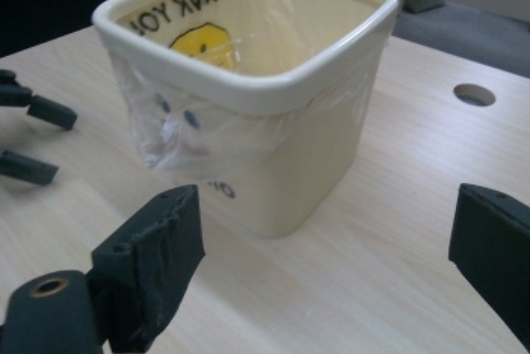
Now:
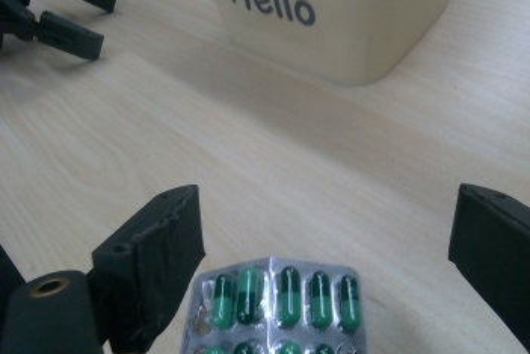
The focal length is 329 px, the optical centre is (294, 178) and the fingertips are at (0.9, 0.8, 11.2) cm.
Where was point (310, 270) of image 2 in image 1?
out of view
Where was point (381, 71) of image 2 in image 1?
[291, 226]
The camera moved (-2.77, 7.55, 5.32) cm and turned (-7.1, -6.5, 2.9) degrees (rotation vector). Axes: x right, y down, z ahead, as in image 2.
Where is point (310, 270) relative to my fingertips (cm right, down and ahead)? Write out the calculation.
Match in image 1: out of view, so can't triangulate
Estimated depth ≈ 13.0 cm
Right of the camera = (x - centre x) * depth / focal length = (310 - 294) * 13.0 / 329 = 0.6 cm
Down from the camera = (y - centre y) * depth / focal length = (270 - 178) * 13.0 / 329 = 3.6 cm
From the fingertips = (right, down, depth) - fingertips = (0.6, 3.6, 13.0) - (0.9, 0.8, 11.2) = (-0.3, 2.8, 1.8) cm
Between the fingers? no
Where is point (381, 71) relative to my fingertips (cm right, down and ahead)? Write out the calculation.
Match in image 1: (291, 226)
Lens distortion: small
Corrected for the turn = (291, 226) rotated by (7.1, 6.5, -2.9) degrees = (330, 184)
Disparity in y = 184 - 71 = 113 px
Pixels from centre = 184 - 178 = 6 px
Depth = (focal length * move down - pixels from centre * move ahead) / disparity = (329 * 7.55 - 6 * 5.32) / 113 = (2483.95 - 31.92) / 113 = 2452.03 / 113 = 21.7 cm
Right of the camera = (x - centre x) * depth / focal length = (381 - 294) * 21.7 / 329 = 5.7 cm
Down from the camera = (y - centre y) * depth / focal length = (71 - 178) * 21.7 / 329 = -7.1 cm
From the fingertips = (right, down, depth) - fingertips = (5.7, -7.1, 21.7) - (0.9, 0.8, 11.2) = (4.8, -7.9, 10.5) cm
Between the fingers? no
